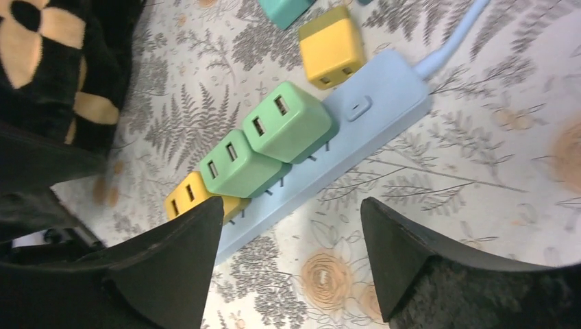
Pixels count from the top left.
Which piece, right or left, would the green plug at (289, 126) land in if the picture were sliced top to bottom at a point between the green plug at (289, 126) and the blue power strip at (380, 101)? left
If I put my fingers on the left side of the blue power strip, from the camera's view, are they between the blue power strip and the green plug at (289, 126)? yes
